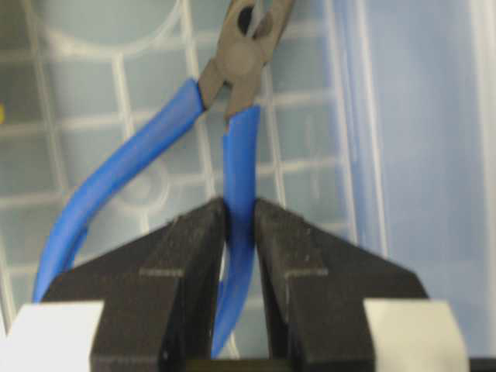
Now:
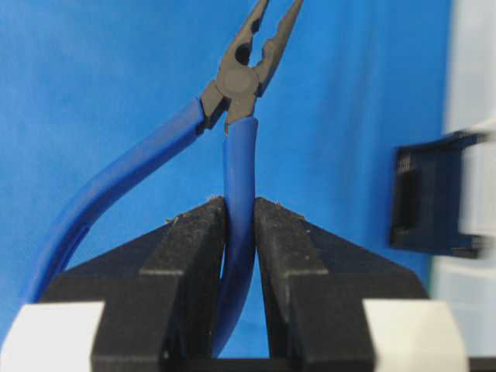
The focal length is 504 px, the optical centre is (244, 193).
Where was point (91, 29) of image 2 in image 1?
out of view
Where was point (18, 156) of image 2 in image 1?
out of view
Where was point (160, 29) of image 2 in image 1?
out of view
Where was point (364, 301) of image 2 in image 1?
on the gripper
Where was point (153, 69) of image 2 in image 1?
out of view
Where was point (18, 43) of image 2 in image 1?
out of view
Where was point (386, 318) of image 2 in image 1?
on the gripper
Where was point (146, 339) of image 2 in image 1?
on the gripper
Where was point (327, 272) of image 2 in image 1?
on the gripper
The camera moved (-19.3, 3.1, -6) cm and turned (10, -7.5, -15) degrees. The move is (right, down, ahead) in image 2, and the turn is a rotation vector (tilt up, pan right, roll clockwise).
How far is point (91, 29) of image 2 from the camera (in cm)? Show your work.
Match in image 1: out of view, so can't triangulate
Depth by eye ≈ 26.5 cm
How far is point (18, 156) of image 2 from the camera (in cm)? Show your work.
Match in image 1: out of view, so can't triangulate
Depth by eye ≈ 26.1 cm
